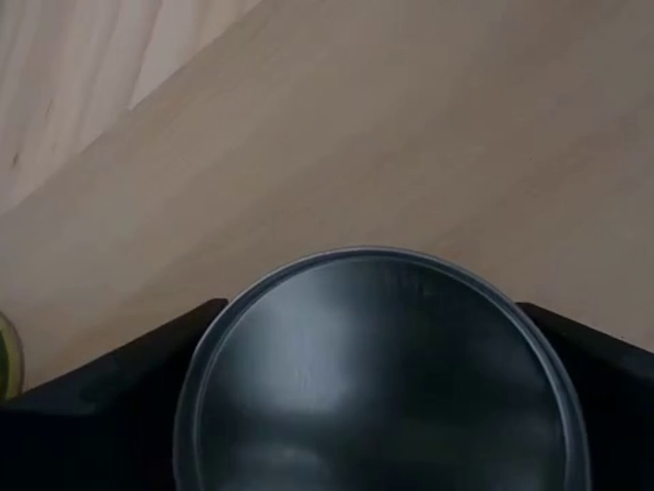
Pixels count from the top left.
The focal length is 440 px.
Input: What's the z-distance of the surface at (94, 254) from the camera?
Output: 20.1 cm.
Input: What's nearer the camera in this picture, the surface at (146, 33) or the surface at (517, 337)?
Output: The surface at (517, 337).
Input: Given the surface at (534, 407) and the surface at (36, 87), return the one farther from the camera.
Output: The surface at (36, 87).
Input: Is the surface at (408, 82) less than 7 cm out from the lens? Answer yes or no.
Output: No.
Input: Say how far the surface at (146, 33) is from the surface at (517, 337).
Output: 25.8 cm.
Input: How far into the scene is the surface at (143, 192), counting from the camera?
Output: 19.7 cm.
Input: How long would a straight line from the surface at (408, 82) to the surface at (534, 407) be?
Output: 13.3 cm.
